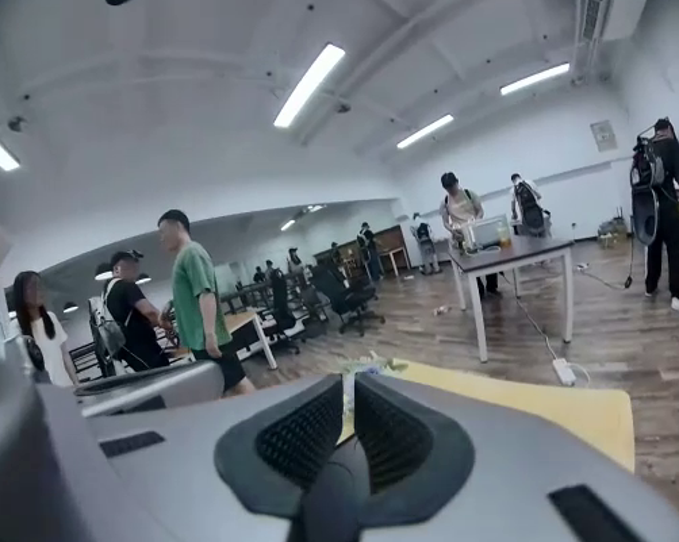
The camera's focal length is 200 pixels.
Give me the range from the camera to the spot at pixel (x=501, y=114). [meters] Answer: I'd say 2.90 metres.
I'm trying to figure out if the spot at pixel (x=211, y=369) or the spot at pixel (x=310, y=321) is closer to the camera. Which? Answer: The spot at pixel (x=211, y=369) is nearer.
Could you estimate how far the spot at pixel (x=442, y=300) is from the camera in meters? Answer: Estimated at 2.71 metres.
farther from camera: the spot at pixel (x=429, y=354) or the spot at pixel (x=532, y=371)? Answer: That would be the spot at pixel (x=429, y=354).
Please tell me the depth of the spot at pixel (x=430, y=293) as seen from the camera. [meters] Answer: Close to 3.17 metres.
Estimate how far the spot at pixel (x=211, y=369) lies from the spot at pixel (x=429, y=354) in the physical scene. [meters] Answer: approx 1.89 metres
